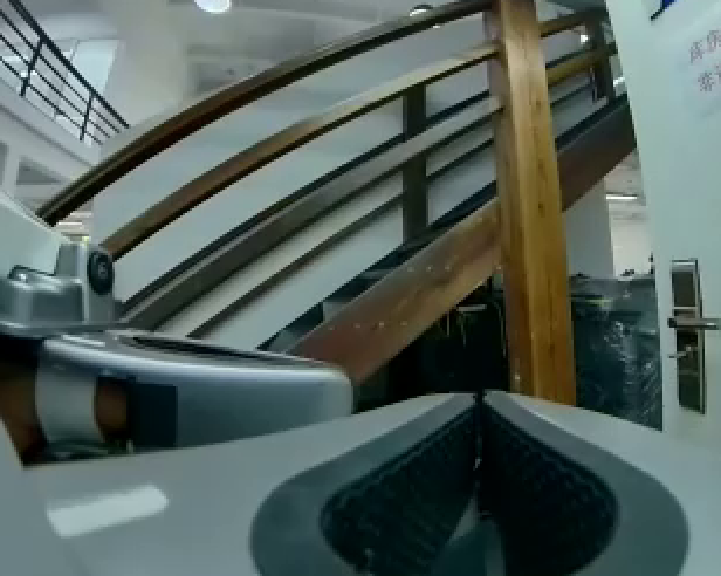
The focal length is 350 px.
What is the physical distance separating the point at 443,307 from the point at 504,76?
75.3 cm

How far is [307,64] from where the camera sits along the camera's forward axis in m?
0.863

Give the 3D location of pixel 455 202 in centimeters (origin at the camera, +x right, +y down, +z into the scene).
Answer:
(62.6, -57.9, 229.9)

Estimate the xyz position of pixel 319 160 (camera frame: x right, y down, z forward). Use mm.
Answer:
(-284, -789, 2211)

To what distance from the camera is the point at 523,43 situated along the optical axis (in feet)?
2.913

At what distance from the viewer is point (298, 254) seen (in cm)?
220.2

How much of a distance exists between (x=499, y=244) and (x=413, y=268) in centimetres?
29.1

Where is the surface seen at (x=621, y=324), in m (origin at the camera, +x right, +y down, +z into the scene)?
(0.975, 0.176, 1.113)

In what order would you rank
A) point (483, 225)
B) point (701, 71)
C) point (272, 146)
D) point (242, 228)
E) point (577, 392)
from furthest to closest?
1. point (242, 228)
2. point (577, 392)
3. point (483, 225)
4. point (272, 146)
5. point (701, 71)

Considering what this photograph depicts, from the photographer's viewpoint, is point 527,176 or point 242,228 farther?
point 242,228

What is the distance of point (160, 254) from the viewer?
6.868 feet

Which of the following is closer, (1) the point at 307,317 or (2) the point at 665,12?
(2) the point at 665,12

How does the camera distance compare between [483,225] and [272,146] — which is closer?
[272,146]

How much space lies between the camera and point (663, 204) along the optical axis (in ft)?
1.846

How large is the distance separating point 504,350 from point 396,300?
2.072ft

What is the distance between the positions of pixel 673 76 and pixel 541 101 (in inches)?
18.57

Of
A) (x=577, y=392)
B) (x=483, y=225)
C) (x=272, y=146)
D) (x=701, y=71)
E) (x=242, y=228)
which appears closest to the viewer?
(x=701, y=71)

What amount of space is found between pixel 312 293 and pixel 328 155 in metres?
0.865

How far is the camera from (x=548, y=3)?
113.7 centimetres

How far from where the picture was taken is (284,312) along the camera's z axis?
2.202m

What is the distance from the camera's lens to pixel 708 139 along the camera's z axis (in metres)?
0.410

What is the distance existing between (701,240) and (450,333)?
1.036 meters

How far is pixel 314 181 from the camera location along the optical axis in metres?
2.210
